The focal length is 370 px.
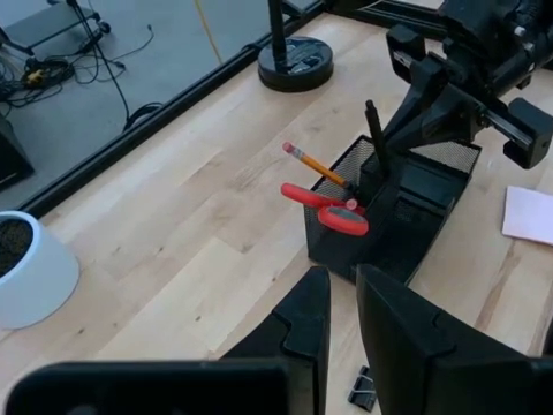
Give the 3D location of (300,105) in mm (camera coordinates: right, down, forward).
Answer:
(37, -157, 577)

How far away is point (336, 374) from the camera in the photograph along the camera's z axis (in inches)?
12.90

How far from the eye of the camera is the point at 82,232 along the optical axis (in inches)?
18.44

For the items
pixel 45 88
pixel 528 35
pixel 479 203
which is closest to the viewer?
pixel 528 35

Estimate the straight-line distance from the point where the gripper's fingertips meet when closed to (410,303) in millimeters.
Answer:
34

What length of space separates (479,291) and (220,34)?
8.639 ft

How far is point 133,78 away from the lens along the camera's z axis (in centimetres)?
232.3

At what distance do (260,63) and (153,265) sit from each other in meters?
0.371

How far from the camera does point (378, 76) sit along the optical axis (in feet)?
1.976

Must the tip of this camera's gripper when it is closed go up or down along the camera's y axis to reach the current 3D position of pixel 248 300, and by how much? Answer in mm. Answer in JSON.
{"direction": "down", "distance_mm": 75}

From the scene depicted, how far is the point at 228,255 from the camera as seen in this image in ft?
1.383

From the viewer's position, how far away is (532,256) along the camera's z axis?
37.1cm

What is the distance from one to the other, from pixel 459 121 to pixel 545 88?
0.347 meters

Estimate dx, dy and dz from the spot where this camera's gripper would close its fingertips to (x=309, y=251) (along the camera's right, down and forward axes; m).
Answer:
(0.017, 0.027, 0.285)

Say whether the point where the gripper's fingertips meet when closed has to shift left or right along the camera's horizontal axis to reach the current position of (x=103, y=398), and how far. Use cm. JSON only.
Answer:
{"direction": "left", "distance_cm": 3.5}

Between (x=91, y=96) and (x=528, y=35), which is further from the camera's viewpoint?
(x=91, y=96)

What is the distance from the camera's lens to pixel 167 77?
229.4 cm

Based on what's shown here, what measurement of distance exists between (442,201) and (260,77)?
36.2 cm

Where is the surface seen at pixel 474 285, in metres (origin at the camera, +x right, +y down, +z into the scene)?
(0.199, 0.079, 0.361)

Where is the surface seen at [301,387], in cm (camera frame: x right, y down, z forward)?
(0.3, 2.0, 4.2)

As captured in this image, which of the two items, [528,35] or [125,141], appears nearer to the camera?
[528,35]

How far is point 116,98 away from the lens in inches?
86.69

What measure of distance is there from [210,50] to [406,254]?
238.4cm

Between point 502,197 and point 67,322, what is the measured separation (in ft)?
1.641

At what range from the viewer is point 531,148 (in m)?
0.269

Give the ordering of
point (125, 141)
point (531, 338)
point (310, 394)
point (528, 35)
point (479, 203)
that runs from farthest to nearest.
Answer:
1. point (125, 141)
2. point (479, 203)
3. point (531, 338)
4. point (528, 35)
5. point (310, 394)

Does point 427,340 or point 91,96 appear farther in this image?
point 91,96
